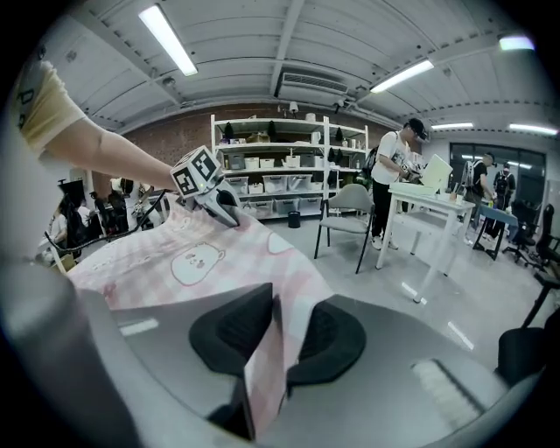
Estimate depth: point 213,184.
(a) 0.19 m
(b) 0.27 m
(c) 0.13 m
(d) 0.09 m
b
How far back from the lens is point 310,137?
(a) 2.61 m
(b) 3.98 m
a
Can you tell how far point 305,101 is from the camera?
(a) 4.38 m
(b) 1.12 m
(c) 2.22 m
c
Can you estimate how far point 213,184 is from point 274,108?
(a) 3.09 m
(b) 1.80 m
a
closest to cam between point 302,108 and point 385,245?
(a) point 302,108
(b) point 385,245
b
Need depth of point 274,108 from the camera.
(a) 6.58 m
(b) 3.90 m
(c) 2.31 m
c
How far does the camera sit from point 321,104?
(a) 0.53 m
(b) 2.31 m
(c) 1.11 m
b
